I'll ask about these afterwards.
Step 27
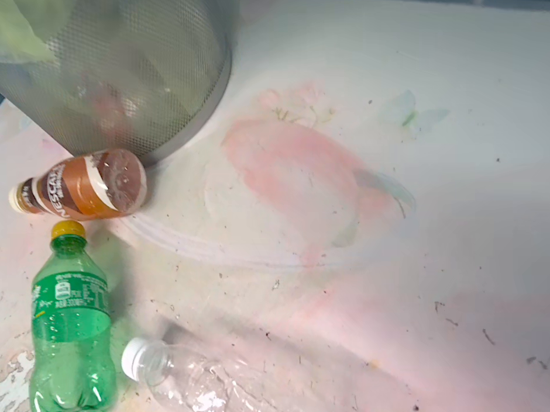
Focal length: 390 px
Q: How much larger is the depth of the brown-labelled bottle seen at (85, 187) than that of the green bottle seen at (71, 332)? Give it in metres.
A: 0.060 m
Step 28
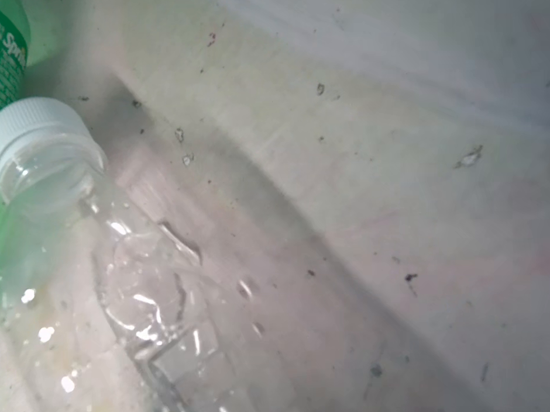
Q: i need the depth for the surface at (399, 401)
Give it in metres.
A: 0.113 m
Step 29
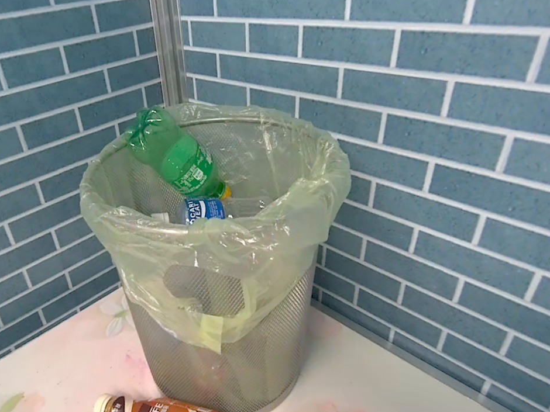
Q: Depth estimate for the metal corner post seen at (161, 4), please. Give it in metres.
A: 0.651 m
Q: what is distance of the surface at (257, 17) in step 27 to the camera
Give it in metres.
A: 0.466 m
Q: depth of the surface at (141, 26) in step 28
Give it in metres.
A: 0.149 m
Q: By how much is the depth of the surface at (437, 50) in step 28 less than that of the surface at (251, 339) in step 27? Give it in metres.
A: 0.156 m
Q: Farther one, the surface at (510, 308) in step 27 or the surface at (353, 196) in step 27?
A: The surface at (353, 196) in step 27
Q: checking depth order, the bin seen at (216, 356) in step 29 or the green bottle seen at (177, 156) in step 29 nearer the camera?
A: The bin
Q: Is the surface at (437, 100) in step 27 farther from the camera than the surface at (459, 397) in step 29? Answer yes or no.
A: No
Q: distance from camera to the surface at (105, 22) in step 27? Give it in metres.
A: 0.280 m
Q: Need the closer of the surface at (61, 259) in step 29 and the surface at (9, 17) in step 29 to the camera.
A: The surface at (9, 17) in step 29
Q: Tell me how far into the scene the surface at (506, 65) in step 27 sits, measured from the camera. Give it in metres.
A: 0.359 m
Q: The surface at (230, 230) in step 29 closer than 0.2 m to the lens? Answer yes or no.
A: No
